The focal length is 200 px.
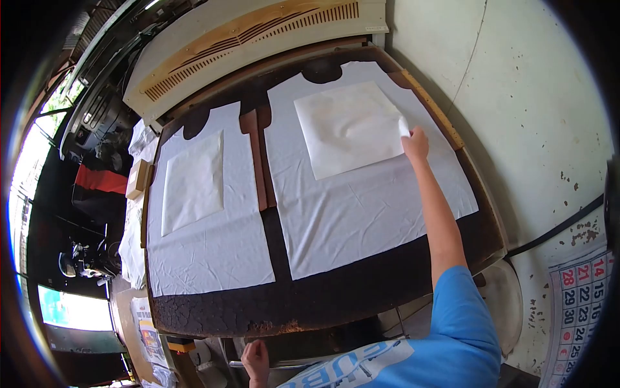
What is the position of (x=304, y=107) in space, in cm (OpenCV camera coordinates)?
(-3.8, -33.8, 63.0)

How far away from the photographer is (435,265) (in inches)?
11.80

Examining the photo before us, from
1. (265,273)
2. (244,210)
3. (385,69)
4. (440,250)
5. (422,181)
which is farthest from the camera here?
(385,69)

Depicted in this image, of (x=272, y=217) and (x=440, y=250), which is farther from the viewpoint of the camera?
(x=272, y=217)

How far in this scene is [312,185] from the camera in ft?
1.741

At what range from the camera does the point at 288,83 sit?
70.5cm

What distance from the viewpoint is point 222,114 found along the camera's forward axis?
0.712m

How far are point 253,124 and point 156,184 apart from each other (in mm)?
525

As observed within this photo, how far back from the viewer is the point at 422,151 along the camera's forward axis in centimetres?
40.9

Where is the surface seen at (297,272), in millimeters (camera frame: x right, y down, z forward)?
(-43, 166, 467)

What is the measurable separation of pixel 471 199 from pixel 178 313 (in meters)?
0.992

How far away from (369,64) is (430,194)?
65.5 centimetres

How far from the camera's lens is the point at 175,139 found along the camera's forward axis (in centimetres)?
74.3

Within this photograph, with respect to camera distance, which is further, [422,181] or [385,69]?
[385,69]

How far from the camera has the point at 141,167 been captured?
3.495 ft

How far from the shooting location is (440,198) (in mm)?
344

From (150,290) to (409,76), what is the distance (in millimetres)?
1321

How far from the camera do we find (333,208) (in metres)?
0.503

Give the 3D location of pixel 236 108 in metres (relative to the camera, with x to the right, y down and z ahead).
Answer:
(-0.330, -0.403, 0.709)

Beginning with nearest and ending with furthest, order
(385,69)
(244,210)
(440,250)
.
(440,250), (244,210), (385,69)

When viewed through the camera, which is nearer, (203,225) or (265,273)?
(265,273)

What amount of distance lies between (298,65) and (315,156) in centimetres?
53.9

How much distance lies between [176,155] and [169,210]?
264 millimetres
